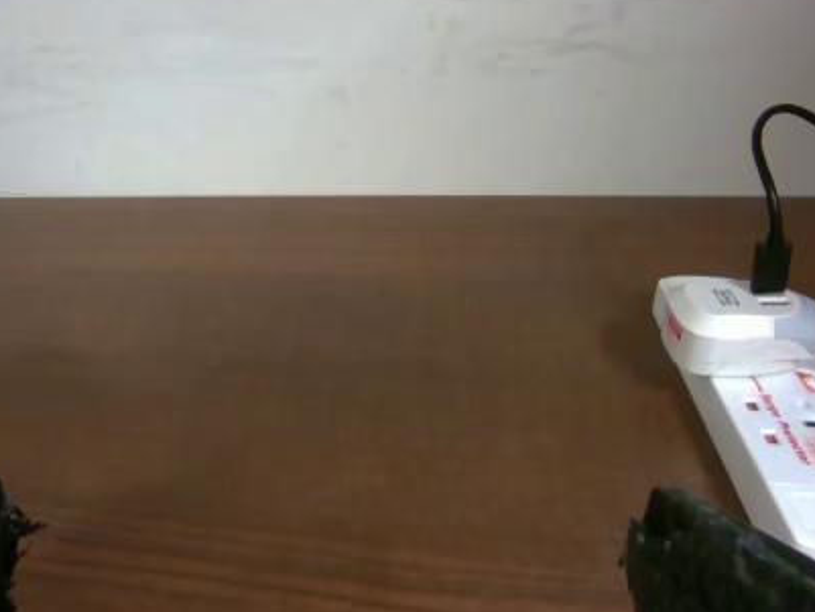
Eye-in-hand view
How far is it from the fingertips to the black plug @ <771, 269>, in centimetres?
32.9
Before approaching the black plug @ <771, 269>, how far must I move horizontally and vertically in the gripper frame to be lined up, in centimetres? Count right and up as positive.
[22.3, -6.7]
